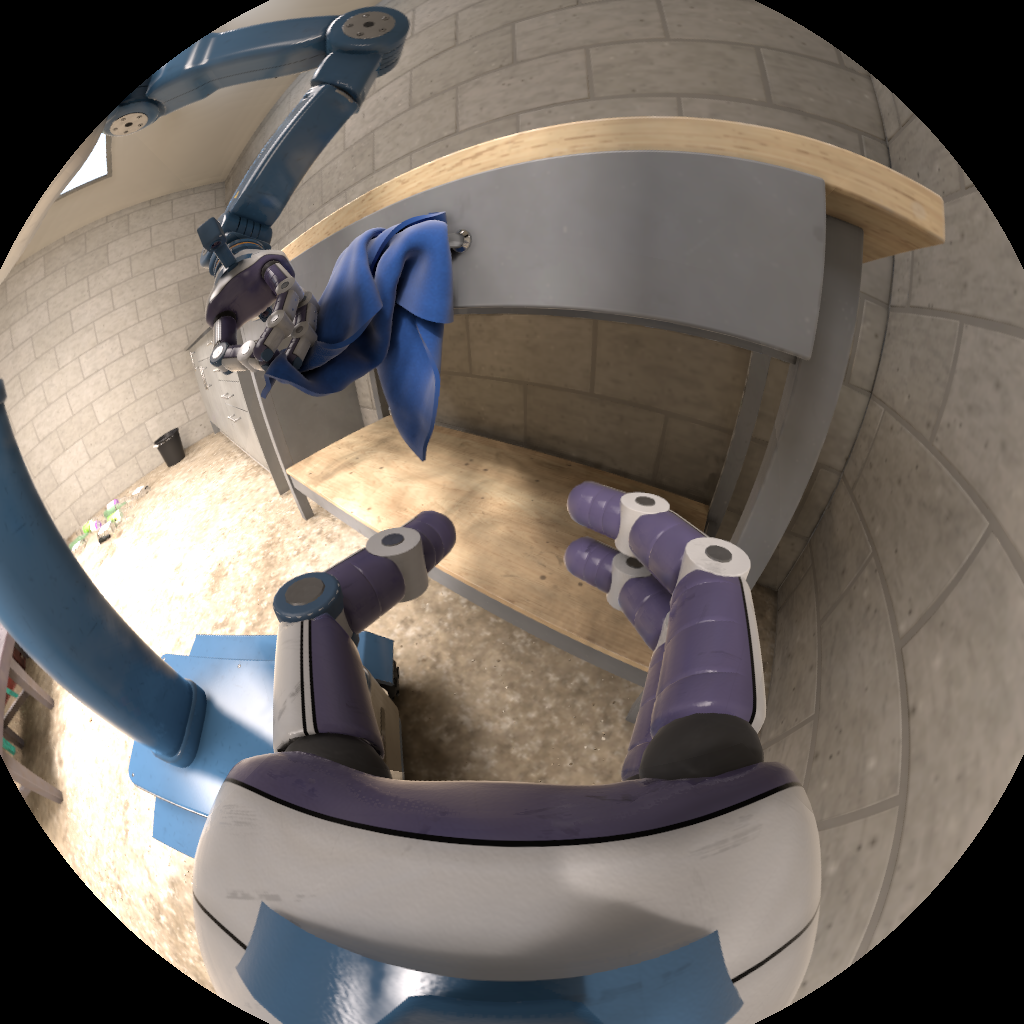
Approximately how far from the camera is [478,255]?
21.2cm

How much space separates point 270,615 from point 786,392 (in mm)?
1258

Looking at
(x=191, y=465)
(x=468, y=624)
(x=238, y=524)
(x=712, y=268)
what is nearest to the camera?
(x=712, y=268)

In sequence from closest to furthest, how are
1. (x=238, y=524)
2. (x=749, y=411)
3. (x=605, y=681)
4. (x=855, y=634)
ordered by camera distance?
(x=855, y=634) < (x=749, y=411) < (x=605, y=681) < (x=238, y=524)

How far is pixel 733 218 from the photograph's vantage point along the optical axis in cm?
11.1

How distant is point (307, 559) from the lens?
41.47 inches

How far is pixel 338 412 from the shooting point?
1.53 m

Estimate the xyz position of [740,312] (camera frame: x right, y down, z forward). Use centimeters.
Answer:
(13.2, -11.5, 14.3)

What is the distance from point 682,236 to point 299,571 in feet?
4.12

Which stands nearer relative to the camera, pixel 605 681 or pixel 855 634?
pixel 855 634

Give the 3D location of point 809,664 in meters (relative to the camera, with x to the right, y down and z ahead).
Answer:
(0.632, 0.324, 0.477)

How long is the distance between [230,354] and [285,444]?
1.08 meters

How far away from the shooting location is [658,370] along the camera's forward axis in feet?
2.54

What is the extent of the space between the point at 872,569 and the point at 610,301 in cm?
66.2

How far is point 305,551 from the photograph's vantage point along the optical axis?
108.6cm

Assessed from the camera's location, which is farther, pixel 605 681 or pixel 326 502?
pixel 326 502

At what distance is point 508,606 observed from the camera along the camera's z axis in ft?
2.05

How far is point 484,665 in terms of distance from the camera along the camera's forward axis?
0.76 metres

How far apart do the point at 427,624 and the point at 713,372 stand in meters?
0.98

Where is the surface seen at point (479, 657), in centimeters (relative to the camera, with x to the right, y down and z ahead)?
(-7.9, 35.5, 78.0)

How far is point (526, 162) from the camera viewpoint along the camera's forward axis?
0.483ft

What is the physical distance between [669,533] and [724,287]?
6.57 inches

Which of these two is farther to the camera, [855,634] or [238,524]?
[238,524]
